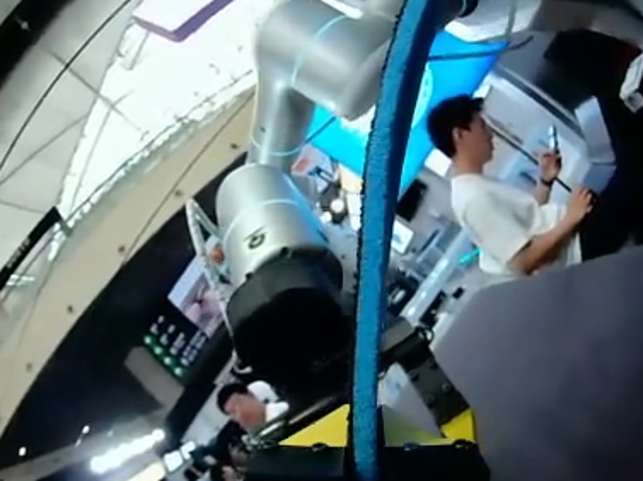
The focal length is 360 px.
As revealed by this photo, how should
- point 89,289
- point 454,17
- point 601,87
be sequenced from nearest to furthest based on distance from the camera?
point 454,17 → point 601,87 → point 89,289

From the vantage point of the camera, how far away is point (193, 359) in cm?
561.9

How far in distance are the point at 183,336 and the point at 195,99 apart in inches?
150.48

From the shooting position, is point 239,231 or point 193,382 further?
point 193,382

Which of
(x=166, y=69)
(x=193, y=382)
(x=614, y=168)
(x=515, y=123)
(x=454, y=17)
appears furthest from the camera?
(x=193, y=382)

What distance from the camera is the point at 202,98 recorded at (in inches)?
196.87

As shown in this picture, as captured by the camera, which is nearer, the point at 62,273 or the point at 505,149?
the point at 505,149

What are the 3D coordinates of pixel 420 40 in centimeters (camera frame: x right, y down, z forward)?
(2.1, -4.6, 7.1)

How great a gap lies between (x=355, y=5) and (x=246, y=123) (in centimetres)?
426.2

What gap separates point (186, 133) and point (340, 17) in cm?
553.5

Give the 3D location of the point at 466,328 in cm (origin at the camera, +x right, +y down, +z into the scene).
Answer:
(35.4, 21.5, 81.8)

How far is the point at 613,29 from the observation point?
0.361 metres

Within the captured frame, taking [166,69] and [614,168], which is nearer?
[614,168]

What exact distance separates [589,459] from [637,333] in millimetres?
130

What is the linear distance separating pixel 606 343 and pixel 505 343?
27.1 centimetres

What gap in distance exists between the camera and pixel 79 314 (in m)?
4.746

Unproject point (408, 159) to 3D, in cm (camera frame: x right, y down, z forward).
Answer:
(38.7, -37.2, 157.8)

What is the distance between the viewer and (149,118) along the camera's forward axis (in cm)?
461.5

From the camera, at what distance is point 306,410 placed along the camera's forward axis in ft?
0.725

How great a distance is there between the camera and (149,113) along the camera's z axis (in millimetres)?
4556

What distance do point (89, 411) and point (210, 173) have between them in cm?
458.3

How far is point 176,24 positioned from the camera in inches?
71.49

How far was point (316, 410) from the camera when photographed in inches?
8.61
